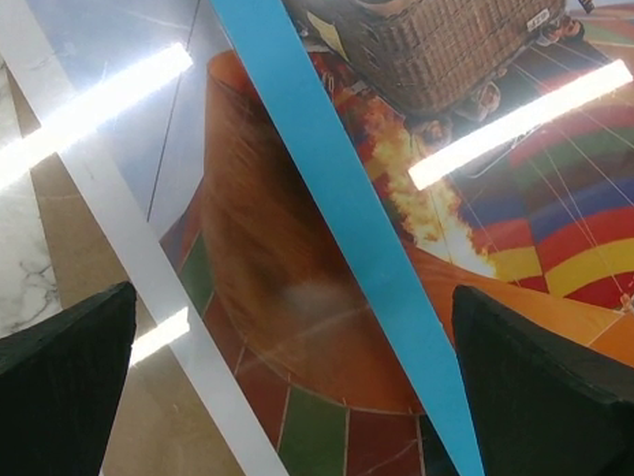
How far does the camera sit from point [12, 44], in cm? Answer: 18.1
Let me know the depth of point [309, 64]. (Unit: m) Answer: 0.169
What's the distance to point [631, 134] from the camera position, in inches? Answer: 8.2
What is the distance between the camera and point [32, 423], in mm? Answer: 95
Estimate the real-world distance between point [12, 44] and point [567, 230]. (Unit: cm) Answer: 21.8
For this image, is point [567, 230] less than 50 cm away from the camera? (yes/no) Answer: yes
